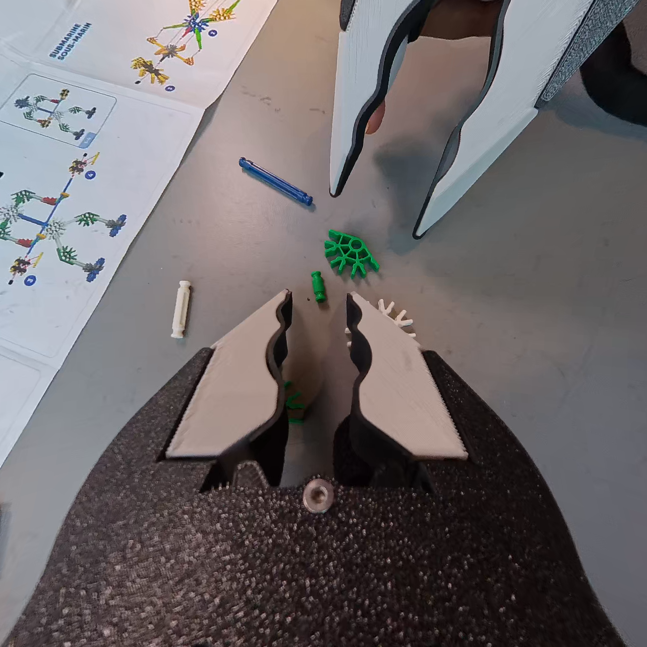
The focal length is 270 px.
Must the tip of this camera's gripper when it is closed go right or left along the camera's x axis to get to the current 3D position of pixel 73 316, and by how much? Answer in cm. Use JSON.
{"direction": "left", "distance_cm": 14.5}

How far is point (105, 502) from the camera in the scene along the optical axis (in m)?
0.054

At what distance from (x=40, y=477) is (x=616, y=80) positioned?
41.6 centimetres

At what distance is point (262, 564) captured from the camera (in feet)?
0.143

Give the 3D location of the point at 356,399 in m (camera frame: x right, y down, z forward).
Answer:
(0.009, 0.022, 0.077)

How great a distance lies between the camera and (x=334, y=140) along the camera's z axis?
0.451ft

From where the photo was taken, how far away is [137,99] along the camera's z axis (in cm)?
19.4

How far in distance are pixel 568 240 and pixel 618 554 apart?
6.53 inches

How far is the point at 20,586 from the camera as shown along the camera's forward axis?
126mm

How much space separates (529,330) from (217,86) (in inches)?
10.50

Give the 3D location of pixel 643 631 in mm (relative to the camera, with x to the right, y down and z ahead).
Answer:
(143, 138, 122)

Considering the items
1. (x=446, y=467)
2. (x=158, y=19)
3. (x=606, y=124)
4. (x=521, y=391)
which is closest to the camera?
(x=446, y=467)

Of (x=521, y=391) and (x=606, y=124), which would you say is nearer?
(x=521, y=391)

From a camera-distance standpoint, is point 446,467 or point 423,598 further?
point 446,467

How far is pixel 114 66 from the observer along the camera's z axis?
20.2cm

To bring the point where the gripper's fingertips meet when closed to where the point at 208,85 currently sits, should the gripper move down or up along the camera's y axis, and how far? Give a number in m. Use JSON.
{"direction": "up", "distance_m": 0.159}

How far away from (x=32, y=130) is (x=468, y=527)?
31.6 cm

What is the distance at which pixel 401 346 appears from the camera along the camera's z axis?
98mm

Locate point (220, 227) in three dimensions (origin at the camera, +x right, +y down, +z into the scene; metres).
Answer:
(-0.065, -0.060, 0.171)

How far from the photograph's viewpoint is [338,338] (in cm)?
15.5

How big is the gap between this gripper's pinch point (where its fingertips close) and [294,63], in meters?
0.187

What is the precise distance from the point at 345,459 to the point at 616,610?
137 mm

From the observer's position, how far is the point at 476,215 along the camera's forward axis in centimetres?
17.2

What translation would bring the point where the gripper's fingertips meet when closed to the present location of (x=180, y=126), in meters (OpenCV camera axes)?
(-0.100, -0.122, 0.036)

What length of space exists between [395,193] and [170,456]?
0.182 m

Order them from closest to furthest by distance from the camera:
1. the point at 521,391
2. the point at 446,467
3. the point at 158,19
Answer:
the point at 446,467 → the point at 521,391 → the point at 158,19

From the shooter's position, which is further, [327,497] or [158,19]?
[158,19]
